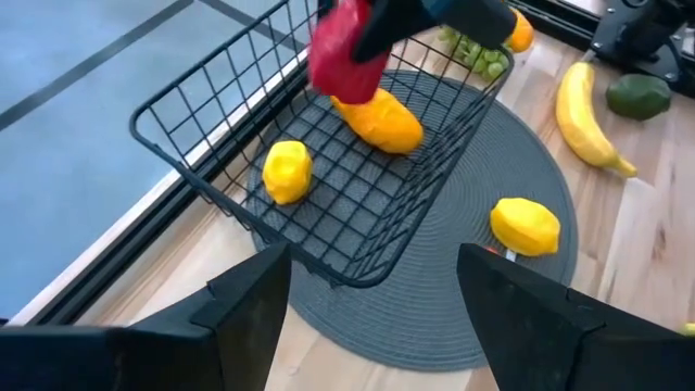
**Question:** Of the lemon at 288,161 or the fruit at 590,144, which one would someone be wrong to call the one on the right in this photo?
**Answer:** The lemon

**Question:** If a function returns true when its first argument is nearer the camera, does `check(the red pepper at 343,79, the fruit at 590,144)` return true?
**Answer:** Yes

**Question:** A vertical line sweeps across the photo from left to right. Which does it reach last, the red pepper at 343,79 or the fruit at 590,144?
**Answer:** The fruit

**Question:** Looking from the bottom of the picture upward, is the red pepper at 343,79 seen later than the lemon?
**Answer:** Yes

**Question:** A robot reported the fruit at 590,144 as the less distant object compared with the red pepper at 343,79. Was that report accurate?
**Answer:** No

